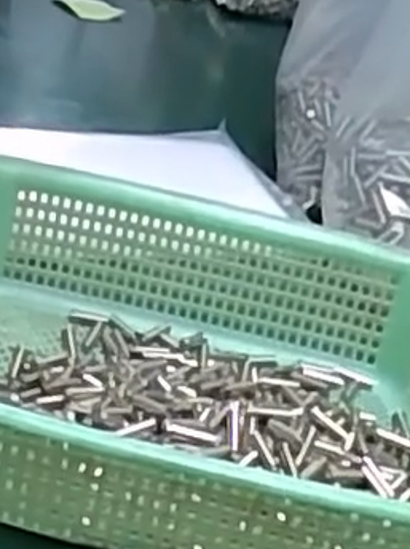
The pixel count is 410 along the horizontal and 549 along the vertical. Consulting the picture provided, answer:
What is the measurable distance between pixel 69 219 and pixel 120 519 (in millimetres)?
322

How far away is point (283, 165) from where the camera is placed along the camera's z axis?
2.555 feet

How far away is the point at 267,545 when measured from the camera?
364 millimetres

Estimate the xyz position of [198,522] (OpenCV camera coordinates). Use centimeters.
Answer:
(-0.2, 9.0, 36.1)

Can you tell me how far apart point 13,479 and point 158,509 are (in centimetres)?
5.4

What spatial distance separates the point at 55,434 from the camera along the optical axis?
33.1 centimetres

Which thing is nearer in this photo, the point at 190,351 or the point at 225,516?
the point at 225,516

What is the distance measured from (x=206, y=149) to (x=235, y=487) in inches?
17.61

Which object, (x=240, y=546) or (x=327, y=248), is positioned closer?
(x=240, y=546)

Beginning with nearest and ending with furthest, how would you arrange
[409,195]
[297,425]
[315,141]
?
[297,425] → [409,195] → [315,141]

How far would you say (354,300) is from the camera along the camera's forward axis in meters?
0.531

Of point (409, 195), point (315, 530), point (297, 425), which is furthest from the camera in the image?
point (409, 195)

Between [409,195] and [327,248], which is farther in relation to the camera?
[409,195]

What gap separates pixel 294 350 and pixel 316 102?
0.951ft

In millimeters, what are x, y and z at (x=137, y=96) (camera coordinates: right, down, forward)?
(-89, -237, 1302)

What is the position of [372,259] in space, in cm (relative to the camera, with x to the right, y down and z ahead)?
(8.8, -0.8, 52.4)

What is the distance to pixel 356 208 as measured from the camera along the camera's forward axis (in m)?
0.659

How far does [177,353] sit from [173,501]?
16.6 cm

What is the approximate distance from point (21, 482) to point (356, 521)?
0.121m

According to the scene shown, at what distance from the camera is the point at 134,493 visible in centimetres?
35.5

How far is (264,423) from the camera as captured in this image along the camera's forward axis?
1.429 ft

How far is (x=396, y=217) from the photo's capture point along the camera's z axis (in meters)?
0.644

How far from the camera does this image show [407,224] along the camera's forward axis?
645 mm
